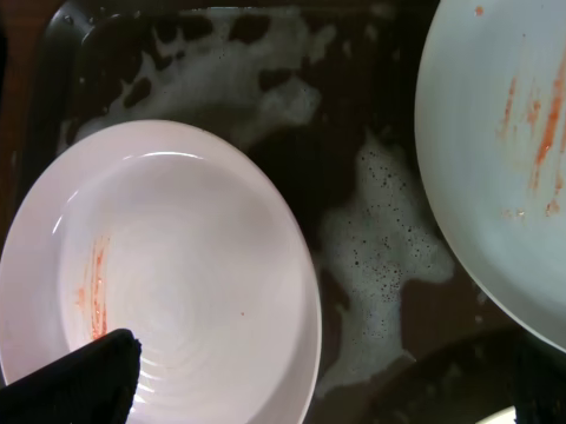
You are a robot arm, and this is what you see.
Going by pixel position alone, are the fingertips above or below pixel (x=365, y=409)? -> Above.
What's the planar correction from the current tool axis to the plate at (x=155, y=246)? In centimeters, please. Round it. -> Left 9 cm, then down 3 cm.
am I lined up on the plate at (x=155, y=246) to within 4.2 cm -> No.
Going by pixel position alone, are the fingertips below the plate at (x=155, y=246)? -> Yes.
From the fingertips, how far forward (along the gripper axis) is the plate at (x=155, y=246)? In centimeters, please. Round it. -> About 10 cm.
